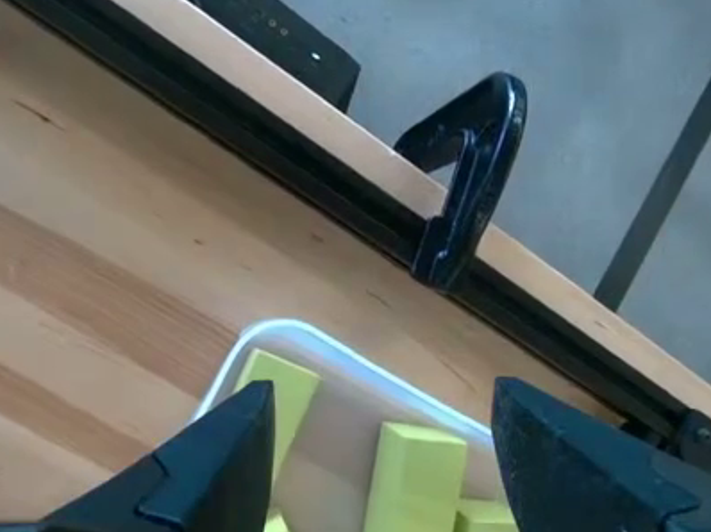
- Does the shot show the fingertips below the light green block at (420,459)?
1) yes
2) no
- 2
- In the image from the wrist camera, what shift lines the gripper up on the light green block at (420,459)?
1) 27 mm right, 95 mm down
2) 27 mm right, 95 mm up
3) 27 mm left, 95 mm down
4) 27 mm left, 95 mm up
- 1
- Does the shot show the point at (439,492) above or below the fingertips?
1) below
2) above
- 1
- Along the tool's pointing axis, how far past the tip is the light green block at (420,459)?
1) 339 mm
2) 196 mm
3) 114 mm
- 3
